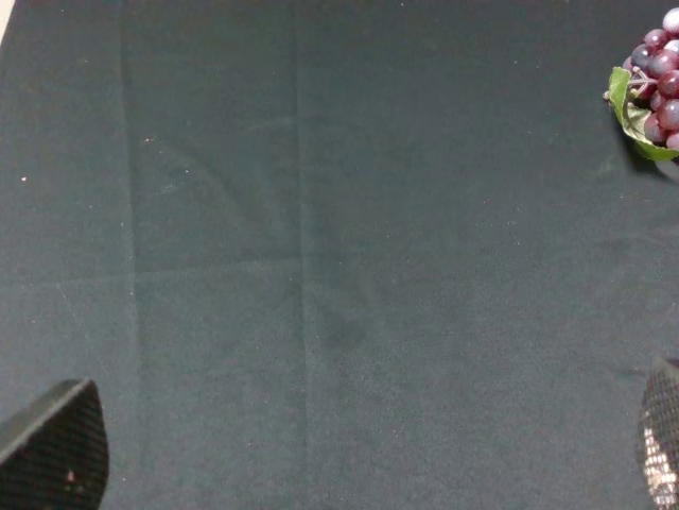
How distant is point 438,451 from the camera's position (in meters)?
0.337

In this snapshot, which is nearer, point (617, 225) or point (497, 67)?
point (617, 225)

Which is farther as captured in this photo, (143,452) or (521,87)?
(521,87)

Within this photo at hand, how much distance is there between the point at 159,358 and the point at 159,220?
9.4 centimetres

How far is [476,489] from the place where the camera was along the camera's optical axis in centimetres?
32.7

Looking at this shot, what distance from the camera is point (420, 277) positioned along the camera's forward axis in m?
0.388

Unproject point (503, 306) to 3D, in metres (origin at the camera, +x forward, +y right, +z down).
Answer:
(0.377, 0.096, 0.031)

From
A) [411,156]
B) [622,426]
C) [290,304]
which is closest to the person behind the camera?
[622,426]

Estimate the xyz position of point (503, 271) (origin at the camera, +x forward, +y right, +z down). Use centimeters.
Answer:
(38.9, 9.9, 1.1)

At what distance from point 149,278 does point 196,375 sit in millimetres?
71

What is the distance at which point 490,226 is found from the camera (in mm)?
405

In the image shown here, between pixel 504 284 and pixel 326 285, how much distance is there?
0.106 meters

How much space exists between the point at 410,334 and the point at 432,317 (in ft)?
0.056

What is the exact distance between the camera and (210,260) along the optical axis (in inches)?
15.71

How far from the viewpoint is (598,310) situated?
374 mm

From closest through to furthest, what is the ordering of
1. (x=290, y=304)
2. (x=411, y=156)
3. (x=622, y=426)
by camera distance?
(x=622, y=426) < (x=290, y=304) < (x=411, y=156)

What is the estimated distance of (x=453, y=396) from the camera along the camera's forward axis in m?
0.351

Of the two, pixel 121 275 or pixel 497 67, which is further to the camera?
pixel 497 67

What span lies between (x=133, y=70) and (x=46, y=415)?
1.414 ft

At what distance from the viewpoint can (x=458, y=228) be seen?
1.329 ft

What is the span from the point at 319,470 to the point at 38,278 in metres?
0.207

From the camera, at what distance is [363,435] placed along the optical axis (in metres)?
0.342

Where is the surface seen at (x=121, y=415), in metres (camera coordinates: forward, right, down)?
(0.351, -0.118, 0.088)
